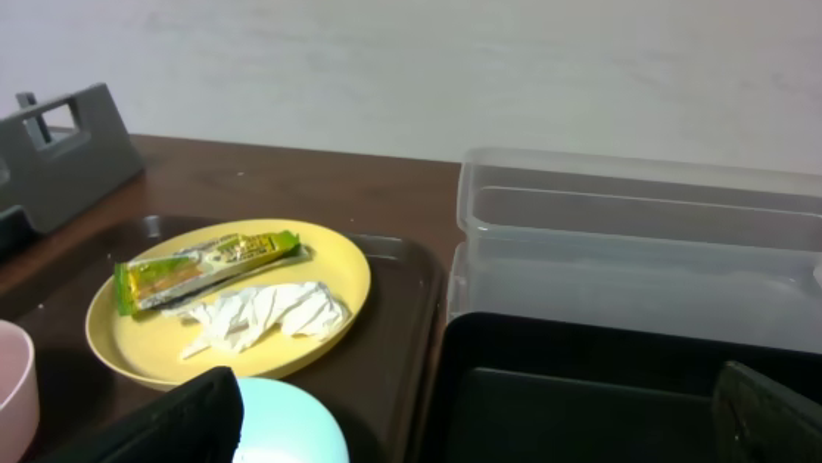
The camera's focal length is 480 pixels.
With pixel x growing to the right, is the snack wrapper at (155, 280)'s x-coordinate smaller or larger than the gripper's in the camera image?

smaller

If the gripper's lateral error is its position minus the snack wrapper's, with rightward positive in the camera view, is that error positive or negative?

positive

